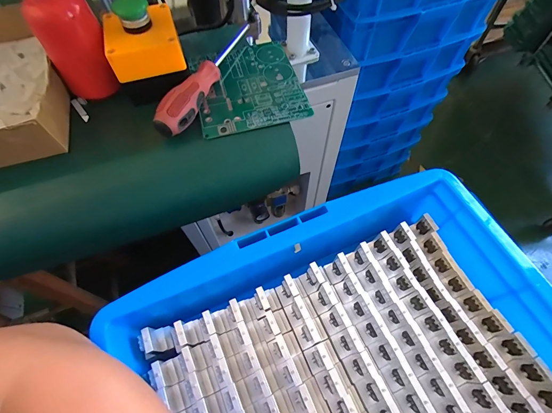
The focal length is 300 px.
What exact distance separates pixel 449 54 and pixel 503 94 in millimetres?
903

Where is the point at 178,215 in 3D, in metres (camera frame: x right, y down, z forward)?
(-0.113, 0.010, 0.351)

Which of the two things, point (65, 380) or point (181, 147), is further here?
point (181, 147)

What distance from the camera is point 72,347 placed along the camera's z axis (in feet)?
0.741

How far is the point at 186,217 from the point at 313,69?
42.4cm

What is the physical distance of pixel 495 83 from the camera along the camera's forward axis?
1.515m

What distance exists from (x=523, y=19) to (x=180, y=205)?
183.4 centimetres

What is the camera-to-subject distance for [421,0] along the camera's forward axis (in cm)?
65.5

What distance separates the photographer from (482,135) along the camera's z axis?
4.991ft

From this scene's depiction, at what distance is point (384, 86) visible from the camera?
843 mm

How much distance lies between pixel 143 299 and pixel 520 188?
1.639m

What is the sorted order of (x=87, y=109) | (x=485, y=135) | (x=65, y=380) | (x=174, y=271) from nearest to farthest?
(x=65, y=380) < (x=174, y=271) < (x=87, y=109) < (x=485, y=135)

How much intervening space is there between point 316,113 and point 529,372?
1.583 ft

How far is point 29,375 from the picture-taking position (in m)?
0.200

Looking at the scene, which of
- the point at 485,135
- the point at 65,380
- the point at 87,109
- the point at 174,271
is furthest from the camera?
the point at 485,135

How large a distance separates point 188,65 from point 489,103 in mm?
1682

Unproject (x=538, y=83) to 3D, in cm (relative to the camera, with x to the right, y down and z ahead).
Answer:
(116.7, -54.7, 134.6)

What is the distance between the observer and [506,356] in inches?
12.88

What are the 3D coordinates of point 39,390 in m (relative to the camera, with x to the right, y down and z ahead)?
(-0.155, 0.121, 0.199)

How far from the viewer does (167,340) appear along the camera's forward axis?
347mm

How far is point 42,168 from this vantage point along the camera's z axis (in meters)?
0.310

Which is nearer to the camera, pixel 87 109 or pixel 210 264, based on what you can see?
pixel 210 264

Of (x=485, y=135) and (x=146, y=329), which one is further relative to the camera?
(x=485, y=135)
